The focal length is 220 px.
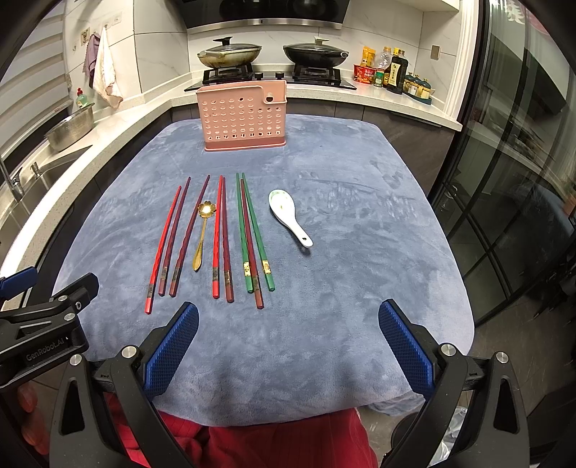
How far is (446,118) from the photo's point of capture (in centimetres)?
72.9

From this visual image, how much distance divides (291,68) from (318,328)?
1.385 m

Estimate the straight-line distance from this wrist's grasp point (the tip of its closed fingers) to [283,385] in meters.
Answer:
0.116

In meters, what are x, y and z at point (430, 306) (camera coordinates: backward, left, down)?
(-0.237, -0.180, 0.082)

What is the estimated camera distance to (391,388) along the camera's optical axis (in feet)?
0.582

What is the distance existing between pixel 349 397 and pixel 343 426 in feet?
0.110

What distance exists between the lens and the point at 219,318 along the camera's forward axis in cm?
22.8

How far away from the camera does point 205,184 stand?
369mm

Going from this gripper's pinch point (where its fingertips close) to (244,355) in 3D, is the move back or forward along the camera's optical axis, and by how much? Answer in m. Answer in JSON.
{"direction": "forward", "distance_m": 0.073}

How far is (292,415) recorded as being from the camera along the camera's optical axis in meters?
0.165

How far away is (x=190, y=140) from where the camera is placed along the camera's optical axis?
1.636 ft

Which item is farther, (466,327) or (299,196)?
(299,196)

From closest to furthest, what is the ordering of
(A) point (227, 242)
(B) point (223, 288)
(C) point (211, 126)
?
(B) point (223, 288) → (A) point (227, 242) → (C) point (211, 126)

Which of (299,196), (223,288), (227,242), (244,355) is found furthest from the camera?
(299,196)

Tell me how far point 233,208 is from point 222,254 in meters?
0.087

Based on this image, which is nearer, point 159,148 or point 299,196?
point 299,196

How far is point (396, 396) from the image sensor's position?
0.564ft

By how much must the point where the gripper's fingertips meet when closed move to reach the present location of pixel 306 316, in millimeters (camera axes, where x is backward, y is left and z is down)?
(-104, -17, 45)

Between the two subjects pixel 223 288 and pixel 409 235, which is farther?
pixel 409 235

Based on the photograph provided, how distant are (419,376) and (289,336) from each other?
0.558 ft

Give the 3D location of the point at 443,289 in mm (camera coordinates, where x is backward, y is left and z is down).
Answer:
(-252, -215, 66)

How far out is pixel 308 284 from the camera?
0.258 metres

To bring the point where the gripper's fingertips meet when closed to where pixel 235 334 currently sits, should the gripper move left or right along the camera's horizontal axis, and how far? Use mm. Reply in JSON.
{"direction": "left", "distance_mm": 58}

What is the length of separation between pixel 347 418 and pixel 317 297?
0.142 meters

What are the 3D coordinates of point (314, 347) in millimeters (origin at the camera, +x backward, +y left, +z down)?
(-210, -25, 108)

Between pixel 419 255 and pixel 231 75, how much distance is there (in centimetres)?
111.6

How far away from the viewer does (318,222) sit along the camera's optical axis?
1.055 feet
